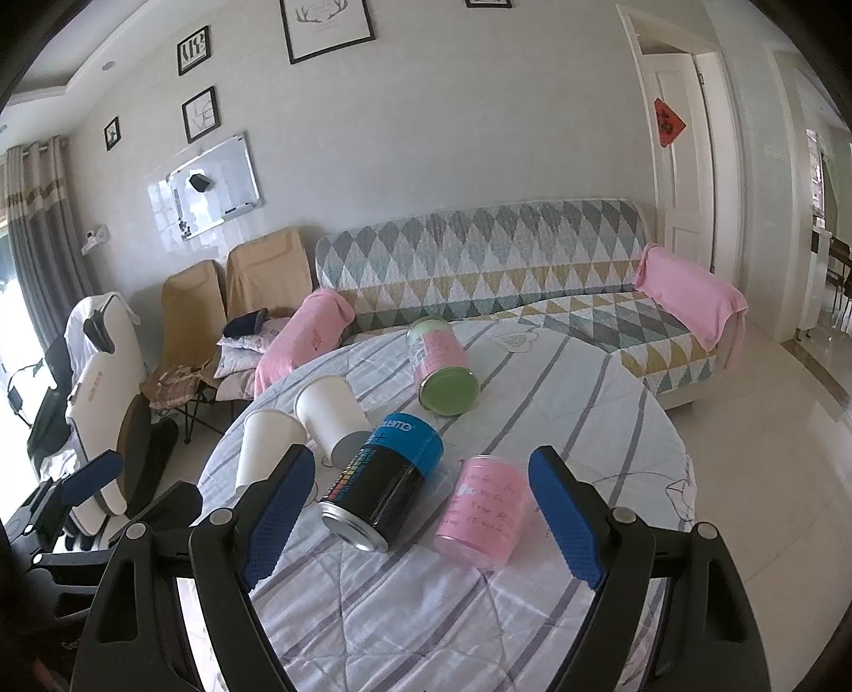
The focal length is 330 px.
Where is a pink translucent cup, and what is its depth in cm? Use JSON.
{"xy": [480, 527], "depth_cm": 18.7}
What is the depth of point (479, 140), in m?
1.213
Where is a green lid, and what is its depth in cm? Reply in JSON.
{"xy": [451, 390], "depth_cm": 33.9}
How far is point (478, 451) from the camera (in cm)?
30.6
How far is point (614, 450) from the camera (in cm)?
26.3
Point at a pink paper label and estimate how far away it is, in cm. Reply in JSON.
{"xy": [436, 352], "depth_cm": 35.4}
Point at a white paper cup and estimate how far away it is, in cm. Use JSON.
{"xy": [326, 407], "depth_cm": 31.4}
